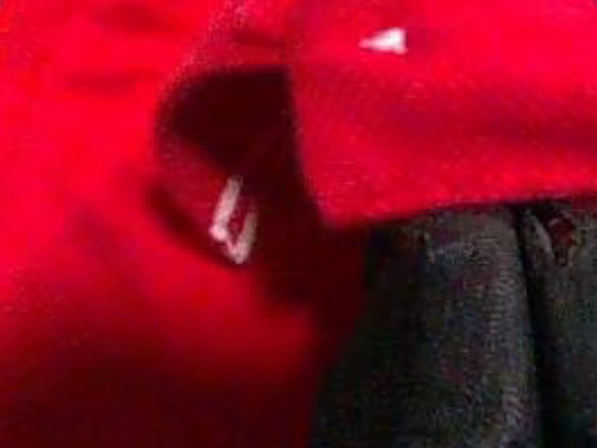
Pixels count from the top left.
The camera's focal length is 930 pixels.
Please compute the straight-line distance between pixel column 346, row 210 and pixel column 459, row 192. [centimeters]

1.1 cm

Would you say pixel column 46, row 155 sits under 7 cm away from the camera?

nope

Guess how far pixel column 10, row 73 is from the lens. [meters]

0.147 m

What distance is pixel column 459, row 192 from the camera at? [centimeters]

7.9 cm

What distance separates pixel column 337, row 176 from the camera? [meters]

0.089 m

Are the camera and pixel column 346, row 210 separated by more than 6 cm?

yep

